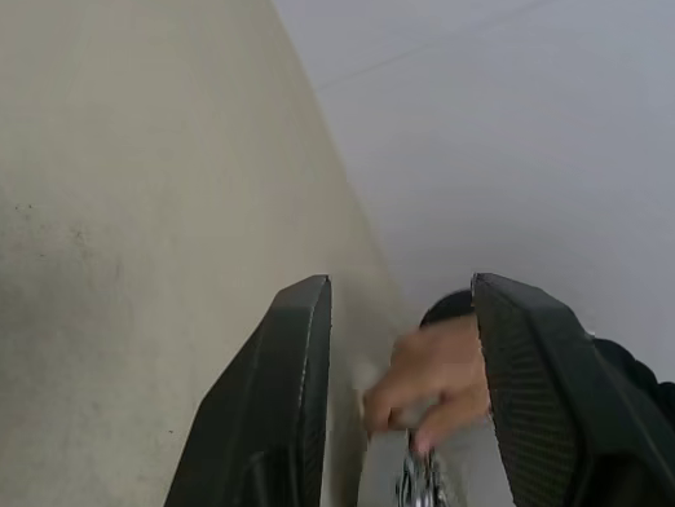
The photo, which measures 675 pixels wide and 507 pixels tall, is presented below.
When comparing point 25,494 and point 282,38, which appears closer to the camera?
point 25,494

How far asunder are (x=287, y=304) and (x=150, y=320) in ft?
0.379

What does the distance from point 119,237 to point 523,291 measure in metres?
0.147

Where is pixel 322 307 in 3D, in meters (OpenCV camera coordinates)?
(-0.003, 0.010, 0.094)

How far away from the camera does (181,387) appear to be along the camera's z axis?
0.618 feet

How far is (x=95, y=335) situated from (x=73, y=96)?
0.300ft

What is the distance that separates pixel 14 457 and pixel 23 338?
2.9 centimetres

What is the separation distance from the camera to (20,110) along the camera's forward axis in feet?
0.517

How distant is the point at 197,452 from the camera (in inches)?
2.52

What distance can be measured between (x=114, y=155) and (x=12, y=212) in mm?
63

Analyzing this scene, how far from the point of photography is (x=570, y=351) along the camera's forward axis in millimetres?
70

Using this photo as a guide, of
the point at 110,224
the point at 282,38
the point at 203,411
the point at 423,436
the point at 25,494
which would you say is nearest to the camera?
the point at 203,411

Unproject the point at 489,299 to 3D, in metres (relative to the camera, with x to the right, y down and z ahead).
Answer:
(0.029, 0.009, 0.097)

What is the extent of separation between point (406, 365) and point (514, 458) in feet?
0.793

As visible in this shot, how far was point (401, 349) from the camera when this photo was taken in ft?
1.098

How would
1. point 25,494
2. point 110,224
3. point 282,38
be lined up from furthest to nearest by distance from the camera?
point 282,38 → point 110,224 → point 25,494

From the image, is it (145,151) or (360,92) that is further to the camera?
(360,92)

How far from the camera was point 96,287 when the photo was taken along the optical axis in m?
0.164

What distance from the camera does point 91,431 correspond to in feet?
0.462

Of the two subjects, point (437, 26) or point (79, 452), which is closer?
point (79, 452)

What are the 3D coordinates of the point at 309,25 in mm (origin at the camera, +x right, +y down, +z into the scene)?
(-33, -274, 608)

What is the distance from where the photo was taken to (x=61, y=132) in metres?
0.174

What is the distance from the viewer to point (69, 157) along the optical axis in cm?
17.3
